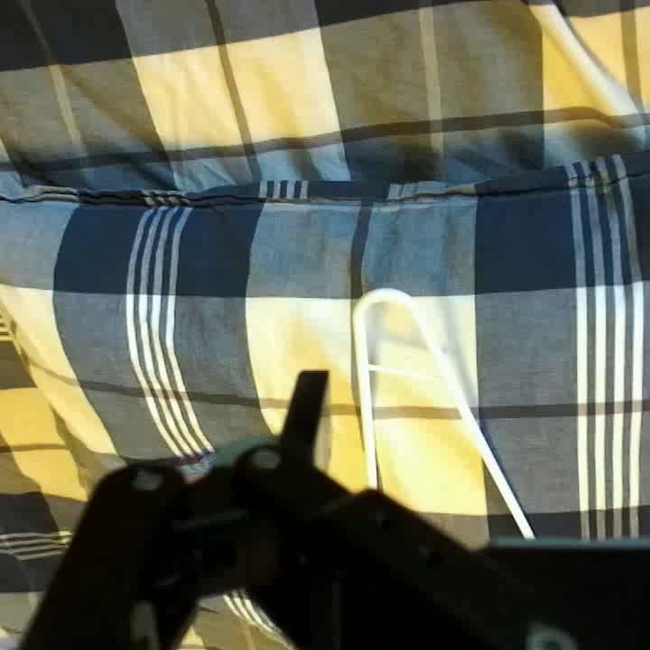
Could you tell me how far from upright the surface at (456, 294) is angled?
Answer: 54 degrees
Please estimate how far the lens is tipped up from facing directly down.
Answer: 32 degrees
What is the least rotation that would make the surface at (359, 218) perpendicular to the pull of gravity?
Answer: 61 degrees
